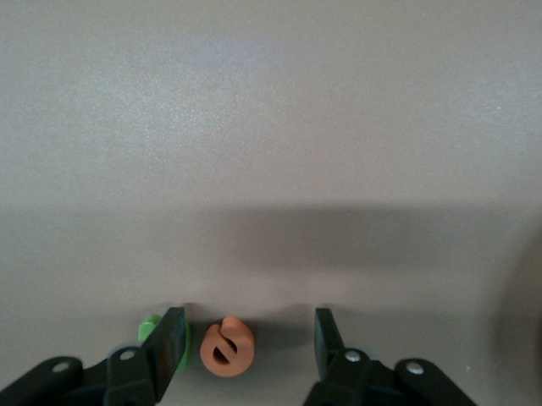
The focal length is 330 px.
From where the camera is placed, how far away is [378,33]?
0.148 m

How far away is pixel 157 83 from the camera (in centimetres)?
15.1

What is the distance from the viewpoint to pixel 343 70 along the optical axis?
150 mm

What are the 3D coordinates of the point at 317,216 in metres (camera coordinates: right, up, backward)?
(0.021, -0.006, -0.157)

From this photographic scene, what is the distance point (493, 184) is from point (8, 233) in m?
0.235

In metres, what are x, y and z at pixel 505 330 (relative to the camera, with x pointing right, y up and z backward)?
(0.115, -0.063, -0.161)

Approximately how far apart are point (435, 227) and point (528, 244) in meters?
0.047

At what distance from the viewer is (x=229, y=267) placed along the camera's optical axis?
0.159 m

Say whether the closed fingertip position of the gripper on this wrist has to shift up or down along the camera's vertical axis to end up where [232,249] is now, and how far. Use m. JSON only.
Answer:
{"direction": "up", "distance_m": 0.038}

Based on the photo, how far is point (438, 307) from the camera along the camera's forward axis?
0.528 feet

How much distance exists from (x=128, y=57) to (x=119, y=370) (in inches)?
5.14

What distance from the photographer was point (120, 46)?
14.9cm

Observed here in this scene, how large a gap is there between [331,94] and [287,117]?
0.023 m

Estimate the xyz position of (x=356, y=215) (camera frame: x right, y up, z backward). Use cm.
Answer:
(4.0, -0.5, -15.7)

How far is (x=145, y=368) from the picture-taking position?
4.22 inches

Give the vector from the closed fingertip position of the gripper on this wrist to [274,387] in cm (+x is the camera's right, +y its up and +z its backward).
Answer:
(1.2, -3.4, -0.2)

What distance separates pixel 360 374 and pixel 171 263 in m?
0.098

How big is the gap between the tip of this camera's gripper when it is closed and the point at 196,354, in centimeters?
3.2

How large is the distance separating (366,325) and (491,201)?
85 mm

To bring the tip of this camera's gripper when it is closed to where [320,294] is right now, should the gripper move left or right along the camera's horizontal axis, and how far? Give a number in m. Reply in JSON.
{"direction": "right", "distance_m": 0.034}

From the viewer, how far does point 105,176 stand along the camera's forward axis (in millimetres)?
155

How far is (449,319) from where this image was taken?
16.1cm
